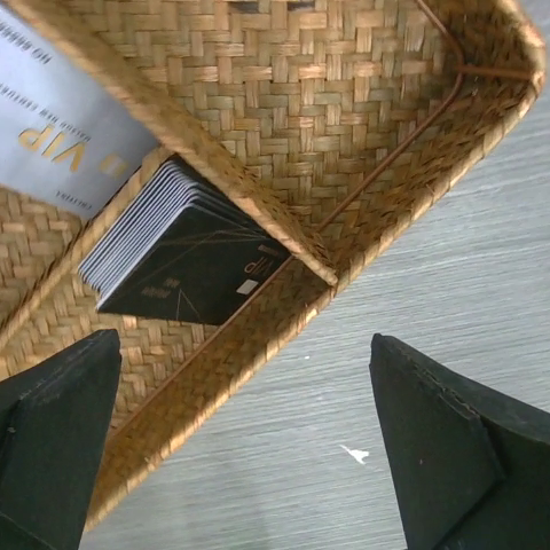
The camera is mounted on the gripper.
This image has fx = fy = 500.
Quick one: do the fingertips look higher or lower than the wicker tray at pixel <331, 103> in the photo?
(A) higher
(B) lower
B
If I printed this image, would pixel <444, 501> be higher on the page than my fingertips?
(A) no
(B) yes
A
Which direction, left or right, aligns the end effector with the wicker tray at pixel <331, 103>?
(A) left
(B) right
B
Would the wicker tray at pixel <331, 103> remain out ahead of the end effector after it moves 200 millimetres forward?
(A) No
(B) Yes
A
